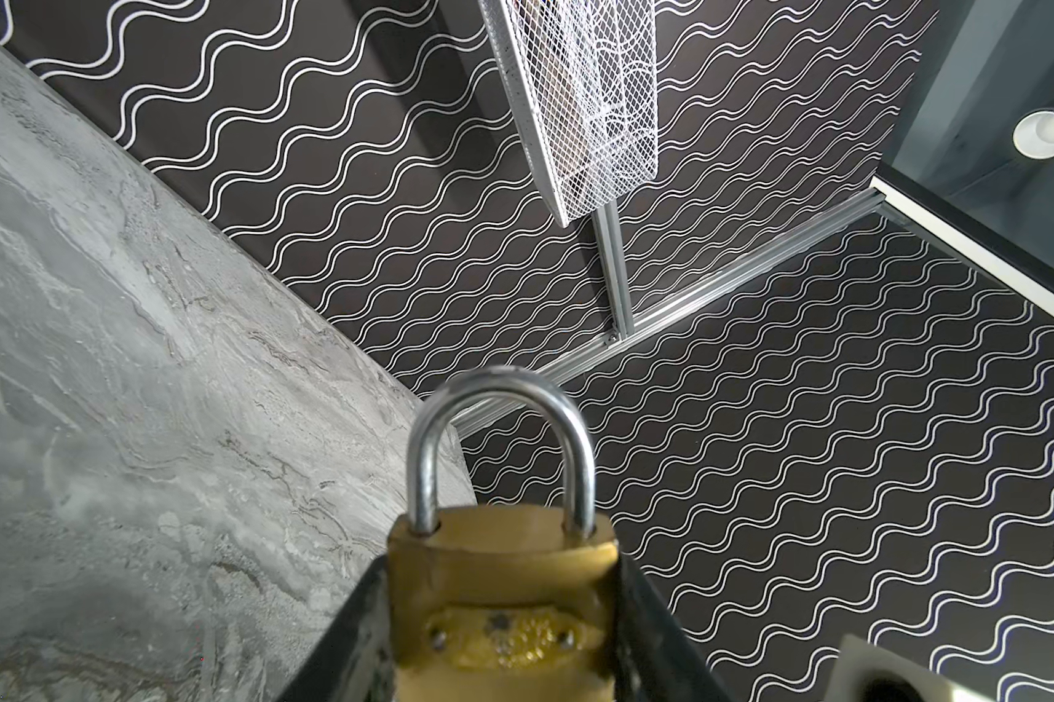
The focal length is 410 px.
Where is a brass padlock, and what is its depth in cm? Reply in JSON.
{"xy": [500, 579], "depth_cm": 7.7}
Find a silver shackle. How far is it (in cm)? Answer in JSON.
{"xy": [516, 382], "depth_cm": 8.2}
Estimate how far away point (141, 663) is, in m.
0.192
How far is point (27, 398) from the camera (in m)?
0.197
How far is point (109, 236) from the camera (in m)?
0.280
